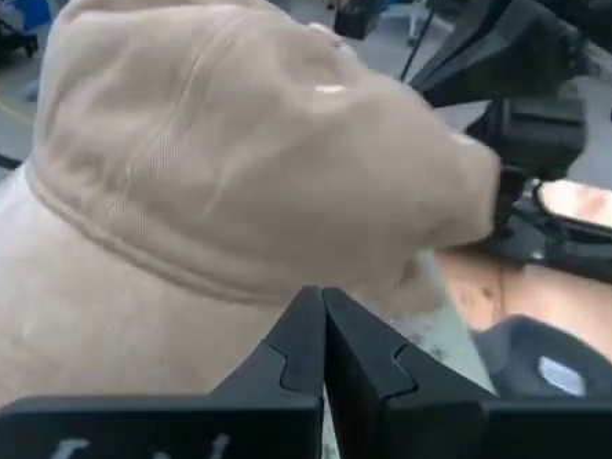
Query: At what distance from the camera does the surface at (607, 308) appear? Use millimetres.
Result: 444 mm
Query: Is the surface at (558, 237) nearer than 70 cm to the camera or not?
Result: yes
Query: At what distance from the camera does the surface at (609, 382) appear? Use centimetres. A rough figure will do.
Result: 32 cm
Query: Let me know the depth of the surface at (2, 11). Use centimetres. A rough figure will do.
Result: 228 cm
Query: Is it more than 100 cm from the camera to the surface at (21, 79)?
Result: yes
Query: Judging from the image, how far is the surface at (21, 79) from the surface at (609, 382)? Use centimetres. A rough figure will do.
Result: 280 cm
